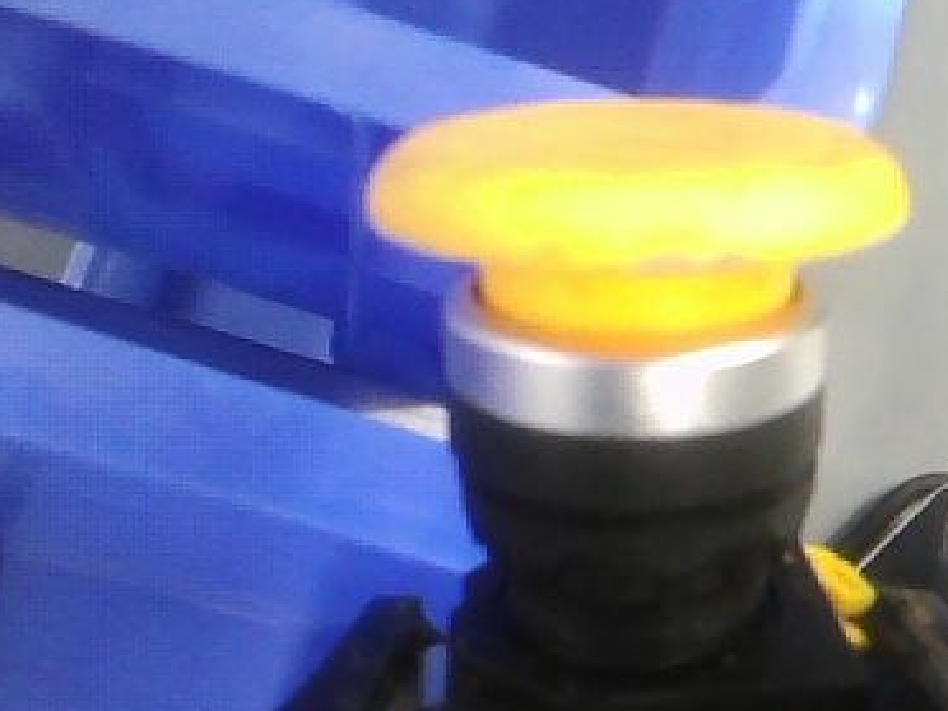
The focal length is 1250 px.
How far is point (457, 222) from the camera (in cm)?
8.3
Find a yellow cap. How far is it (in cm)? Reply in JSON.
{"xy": [643, 225], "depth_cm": 8.0}
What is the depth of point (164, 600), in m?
0.289
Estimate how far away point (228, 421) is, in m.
0.150
